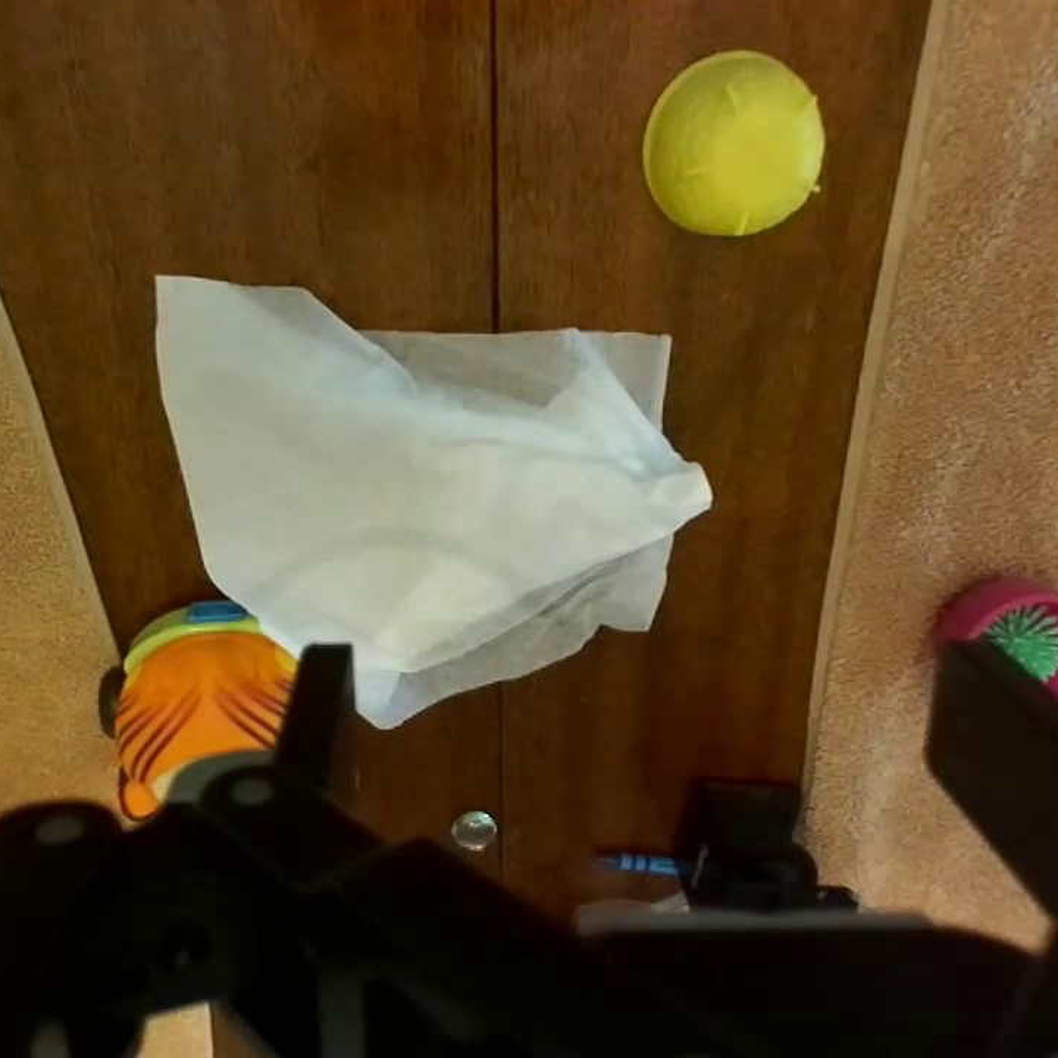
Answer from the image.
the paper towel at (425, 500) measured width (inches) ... 7.5
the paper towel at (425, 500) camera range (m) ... 0.414
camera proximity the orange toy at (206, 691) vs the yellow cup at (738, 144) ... yellow cup
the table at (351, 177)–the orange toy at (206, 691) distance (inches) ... 7.6
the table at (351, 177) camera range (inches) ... 14.6
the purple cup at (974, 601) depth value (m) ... 0.442
